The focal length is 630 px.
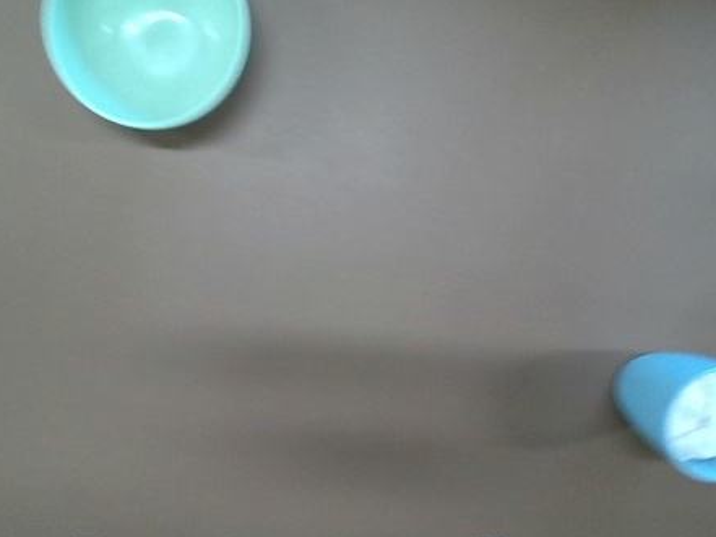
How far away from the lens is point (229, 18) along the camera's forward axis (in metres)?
0.452

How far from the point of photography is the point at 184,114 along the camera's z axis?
1.441ft

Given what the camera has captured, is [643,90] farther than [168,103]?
Yes

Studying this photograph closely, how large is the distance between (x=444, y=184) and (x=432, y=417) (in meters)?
0.188

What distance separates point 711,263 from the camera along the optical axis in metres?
0.511

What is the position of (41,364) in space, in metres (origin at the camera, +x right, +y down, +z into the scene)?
(-0.256, 0.077, 0.493)

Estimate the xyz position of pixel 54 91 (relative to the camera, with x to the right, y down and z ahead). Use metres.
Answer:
(-0.232, -0.135, 0.480)

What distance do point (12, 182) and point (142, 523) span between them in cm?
29.5

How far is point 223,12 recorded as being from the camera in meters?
0.455

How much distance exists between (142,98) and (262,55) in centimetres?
9.5

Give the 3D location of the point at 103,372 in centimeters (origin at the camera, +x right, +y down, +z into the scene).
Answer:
(-20.6, 8.4, 49.5)

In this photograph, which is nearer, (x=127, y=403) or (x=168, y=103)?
(x=168, y=103)

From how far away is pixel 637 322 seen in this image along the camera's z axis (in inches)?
20.16

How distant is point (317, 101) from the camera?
1.607 feet

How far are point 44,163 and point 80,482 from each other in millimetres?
260

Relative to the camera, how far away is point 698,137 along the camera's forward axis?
504 millimetres

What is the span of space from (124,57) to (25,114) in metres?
0.092

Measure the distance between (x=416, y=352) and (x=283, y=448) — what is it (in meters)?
0.134

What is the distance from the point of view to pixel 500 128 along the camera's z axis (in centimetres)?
49.7

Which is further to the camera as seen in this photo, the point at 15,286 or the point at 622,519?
the point at 622,519

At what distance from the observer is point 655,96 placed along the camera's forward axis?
50.1 cm
